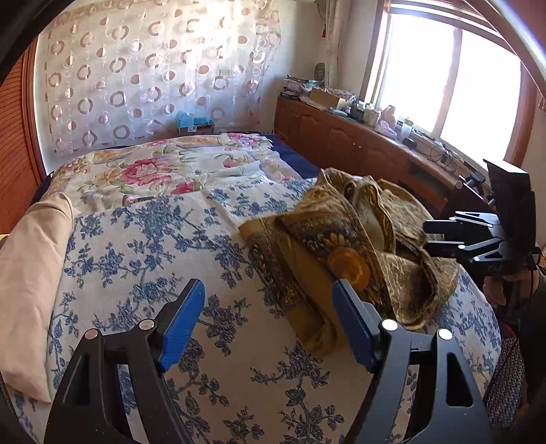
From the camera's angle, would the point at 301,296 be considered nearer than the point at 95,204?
Yes

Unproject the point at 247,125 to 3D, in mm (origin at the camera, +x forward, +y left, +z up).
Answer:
(1929, 204, 1040)

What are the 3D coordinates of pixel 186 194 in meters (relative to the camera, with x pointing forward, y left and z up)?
(0.276, 0.113, 0.049)

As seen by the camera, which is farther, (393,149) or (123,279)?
(393,149)

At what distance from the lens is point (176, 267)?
19.3 cm

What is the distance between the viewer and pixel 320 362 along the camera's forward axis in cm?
14.4

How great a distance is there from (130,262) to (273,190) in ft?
0.726

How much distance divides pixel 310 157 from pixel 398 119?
852 mm

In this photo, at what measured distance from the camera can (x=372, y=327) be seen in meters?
0.069

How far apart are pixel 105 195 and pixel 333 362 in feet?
2.907

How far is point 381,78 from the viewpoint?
4.222 ft

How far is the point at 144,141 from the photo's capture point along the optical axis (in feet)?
4.980

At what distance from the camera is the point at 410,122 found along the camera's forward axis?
1.157m

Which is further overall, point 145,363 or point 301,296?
point 301,296

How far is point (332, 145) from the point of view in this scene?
1.509 m

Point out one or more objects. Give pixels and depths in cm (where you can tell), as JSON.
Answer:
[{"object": "blue-flowered sheet", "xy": [143, 246], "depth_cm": 20.3}, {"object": "floral quilt", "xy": [164, 167], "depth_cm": 86.2}, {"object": "gold-brown patterned cloth", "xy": [358, 239]}, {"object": "wooden cabinet", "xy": [358, 143], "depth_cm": 130.9}, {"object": "beige pillow", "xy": [27, 273]}]

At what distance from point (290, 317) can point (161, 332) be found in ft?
0.407

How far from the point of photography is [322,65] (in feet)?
5.321
